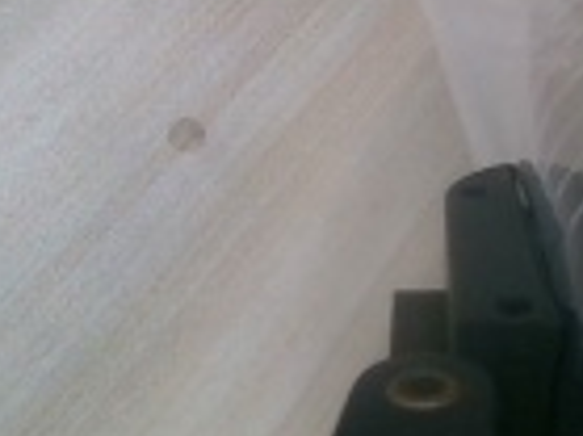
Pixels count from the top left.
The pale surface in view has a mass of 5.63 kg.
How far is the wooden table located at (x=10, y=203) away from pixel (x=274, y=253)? Around 4.3 centimeters, point to point.
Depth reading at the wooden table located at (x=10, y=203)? Around 15.4 centimeters.
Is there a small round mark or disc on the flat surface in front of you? Yes, there is a small round greyish-brown spot on the surface.
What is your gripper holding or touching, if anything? Possibly a clear, filmy material at its tip
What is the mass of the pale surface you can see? The pale surface has a mass of 5.63 kg.
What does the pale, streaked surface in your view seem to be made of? Wood or wood-look laminate
